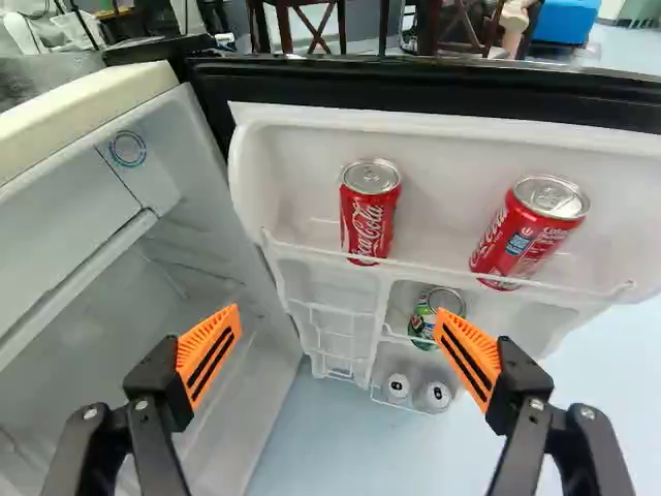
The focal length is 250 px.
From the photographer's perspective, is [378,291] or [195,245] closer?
[378,291]

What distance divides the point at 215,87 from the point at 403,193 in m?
0.201

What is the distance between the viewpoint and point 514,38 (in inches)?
76.69

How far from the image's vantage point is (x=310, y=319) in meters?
0.418

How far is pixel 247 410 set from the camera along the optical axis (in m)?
0.691

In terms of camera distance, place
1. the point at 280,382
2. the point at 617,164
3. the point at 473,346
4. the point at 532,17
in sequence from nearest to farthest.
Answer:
the point at 473,346
the point at 617,164
the point at 280,382
the point at 532,17

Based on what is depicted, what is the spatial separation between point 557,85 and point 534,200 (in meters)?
0.077

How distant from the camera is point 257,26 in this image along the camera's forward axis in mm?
1813

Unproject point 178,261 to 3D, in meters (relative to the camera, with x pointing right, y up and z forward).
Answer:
(-0.374, -0.007, 0.559)

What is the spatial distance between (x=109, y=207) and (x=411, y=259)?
345mm

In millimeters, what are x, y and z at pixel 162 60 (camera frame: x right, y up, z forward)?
(-154, 171, 205)

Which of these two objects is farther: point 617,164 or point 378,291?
point 378,291

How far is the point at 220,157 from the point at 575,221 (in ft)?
1.115

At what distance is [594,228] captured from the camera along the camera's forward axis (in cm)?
22.6

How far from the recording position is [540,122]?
17.8 cm

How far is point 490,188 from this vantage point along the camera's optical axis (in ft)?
0.740

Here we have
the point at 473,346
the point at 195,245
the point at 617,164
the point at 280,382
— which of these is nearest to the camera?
the point at 473,346

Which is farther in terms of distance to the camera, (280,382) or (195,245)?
(280,382)

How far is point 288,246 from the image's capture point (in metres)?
0.272

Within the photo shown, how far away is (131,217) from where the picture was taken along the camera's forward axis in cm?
29.5

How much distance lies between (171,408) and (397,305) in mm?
341

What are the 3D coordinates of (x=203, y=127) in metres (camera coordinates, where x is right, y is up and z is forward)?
(-0.144, 0.137, 0.255)

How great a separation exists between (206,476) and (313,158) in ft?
2.529
